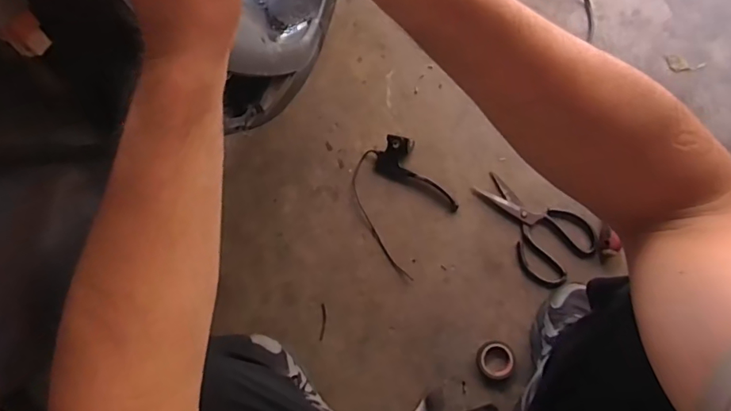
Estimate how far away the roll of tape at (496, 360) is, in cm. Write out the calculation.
Edge pixels: (495, 340), (495, 381)
True span: about 6.5 cm
Apparent span = 381 - 340 = 41 px
Focal length: about 490 px
Depth = focal length * true span / apparent span = 490 * 6.5 / 41 = 77.7 cm
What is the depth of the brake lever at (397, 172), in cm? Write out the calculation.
Edge pixels: (375, 162), (458, 206)
True span: about 16.6 cm
Apparent span = sqrt((458 - 375)^2 + (206 - 162)^2) = 94 px
Depth = focal length * true span / apparent span = 490 * 16.6 / 94 = 86.5 cm
